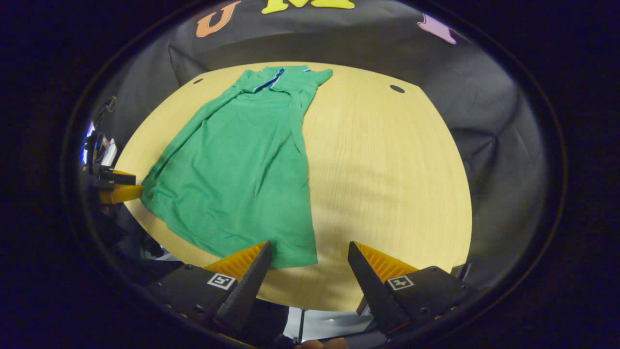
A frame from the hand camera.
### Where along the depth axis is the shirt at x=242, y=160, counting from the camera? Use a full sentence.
Seen from the camera, the shirt at x=242, y=160 lies at a depth of 21.6 cm.

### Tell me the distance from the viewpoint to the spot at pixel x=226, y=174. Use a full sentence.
The spot at pixel x=226, y=174 has a depth from the camera of 20.3 cm.

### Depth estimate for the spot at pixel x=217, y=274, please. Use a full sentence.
The depth of the spot at pixel x=217, y=274 is 6.6 cm.

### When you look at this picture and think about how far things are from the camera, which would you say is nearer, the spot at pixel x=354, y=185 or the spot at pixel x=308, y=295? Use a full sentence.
In the comparison between the spot at pixel x=354, y=185 and the spot at pixel x=308, y=295, the closer to the camera is the spot at pixel x=308, y=295.

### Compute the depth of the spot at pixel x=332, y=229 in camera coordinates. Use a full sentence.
The picture puts the spot at pixel x=332, y=229 at a depth of 17.7 cm.

